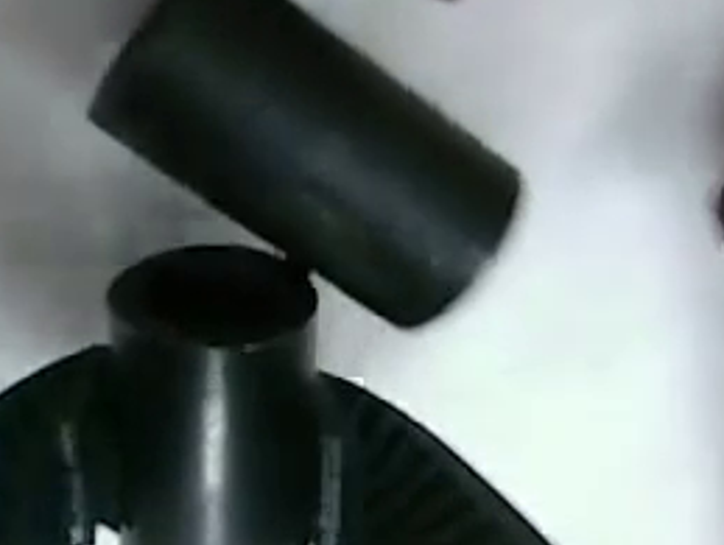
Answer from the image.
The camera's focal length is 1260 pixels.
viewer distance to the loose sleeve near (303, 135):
10.3 centimetres
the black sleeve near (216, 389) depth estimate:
10.5 centimetres
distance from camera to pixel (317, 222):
10.6 centimetres
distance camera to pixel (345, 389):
12.5 centimetres
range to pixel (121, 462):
11.4 centimetres
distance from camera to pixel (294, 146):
10.3 centimetres
